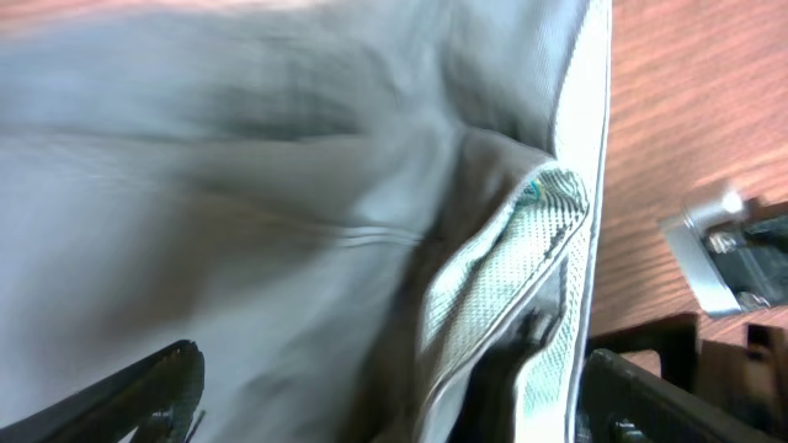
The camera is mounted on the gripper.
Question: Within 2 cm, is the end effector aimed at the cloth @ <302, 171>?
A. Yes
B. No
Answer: B

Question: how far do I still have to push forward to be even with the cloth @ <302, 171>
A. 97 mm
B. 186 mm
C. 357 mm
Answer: A

